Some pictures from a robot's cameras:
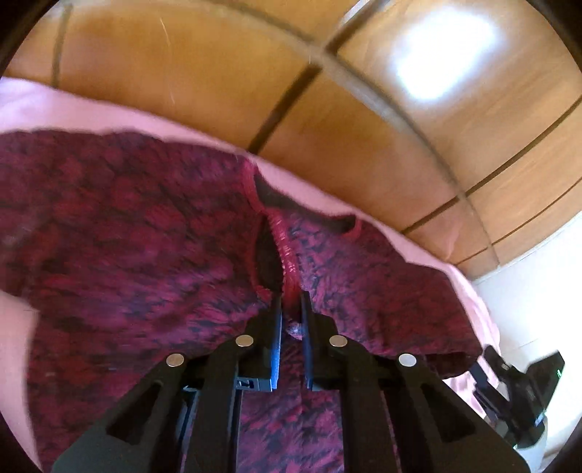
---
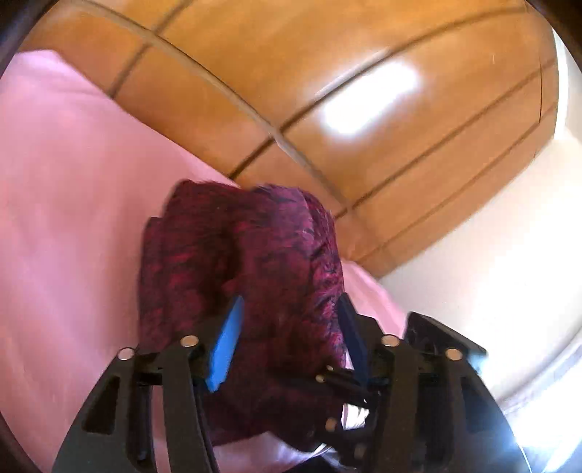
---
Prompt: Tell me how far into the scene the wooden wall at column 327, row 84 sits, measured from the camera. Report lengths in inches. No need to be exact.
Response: 17

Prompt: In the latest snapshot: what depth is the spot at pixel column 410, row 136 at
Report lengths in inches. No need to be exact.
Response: 23

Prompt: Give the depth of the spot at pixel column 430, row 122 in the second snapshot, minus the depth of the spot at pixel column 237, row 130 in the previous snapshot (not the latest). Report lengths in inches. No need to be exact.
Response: 12

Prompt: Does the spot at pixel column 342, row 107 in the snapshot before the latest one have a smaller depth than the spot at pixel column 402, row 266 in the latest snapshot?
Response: Yep

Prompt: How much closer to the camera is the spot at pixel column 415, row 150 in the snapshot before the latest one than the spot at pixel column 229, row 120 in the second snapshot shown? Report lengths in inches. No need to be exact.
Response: 7

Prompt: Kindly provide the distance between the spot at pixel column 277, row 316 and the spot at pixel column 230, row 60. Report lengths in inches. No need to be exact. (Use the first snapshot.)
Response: 9

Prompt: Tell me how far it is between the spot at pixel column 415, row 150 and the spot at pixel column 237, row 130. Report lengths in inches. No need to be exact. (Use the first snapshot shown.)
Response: 9

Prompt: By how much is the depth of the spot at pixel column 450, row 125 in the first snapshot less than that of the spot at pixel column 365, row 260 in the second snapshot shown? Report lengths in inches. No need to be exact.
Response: 36

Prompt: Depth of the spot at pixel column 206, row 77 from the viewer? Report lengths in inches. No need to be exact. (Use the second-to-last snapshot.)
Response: 7

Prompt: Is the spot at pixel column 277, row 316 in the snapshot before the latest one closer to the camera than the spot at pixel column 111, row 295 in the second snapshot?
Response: Yep

